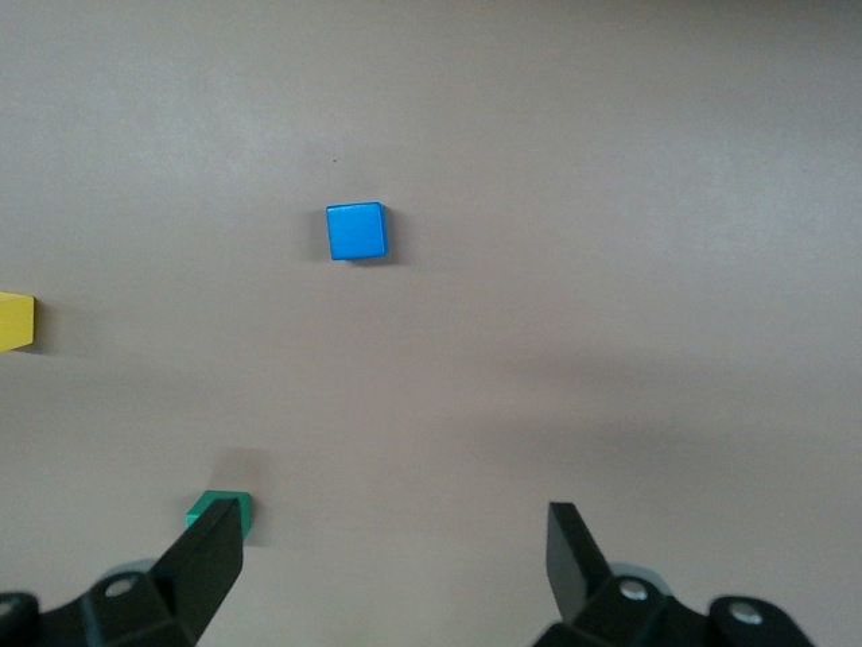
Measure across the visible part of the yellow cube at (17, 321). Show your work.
True span ≈ 5.3 cm
Edge pixels: (17, 294), (17, 347)
Apparent span = 347 − 294 = 53 px
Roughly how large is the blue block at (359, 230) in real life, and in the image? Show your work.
True span ≈ 5.2 cm
Edge pixels: (329, 234), (386, 228)
Apparent span = √((386 − 329)² + (234 − 228)²) = 57 px
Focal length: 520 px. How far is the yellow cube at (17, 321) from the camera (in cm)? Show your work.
Distance from the camera = focal length × true span / apparent span = 520 × 5.3 / 53 = 52.0 cm
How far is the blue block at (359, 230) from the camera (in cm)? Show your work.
Distance from the camera = focal length × true span / apparent span = 520 × 5.2 / 57 = 47.4 cm
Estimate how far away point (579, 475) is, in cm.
58.2
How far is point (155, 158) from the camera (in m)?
0.508
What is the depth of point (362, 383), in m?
0.556
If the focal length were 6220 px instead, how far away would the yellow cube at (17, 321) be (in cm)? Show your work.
Distance from the camera = focal length × true span / apparent span = 6220 × 5.3 / 53 = 622.0 cm
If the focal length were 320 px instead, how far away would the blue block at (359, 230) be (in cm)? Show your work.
Distance from the camera = focal length × true span / apparent span = 320 × 5.2 / 57 = 29.2 cm
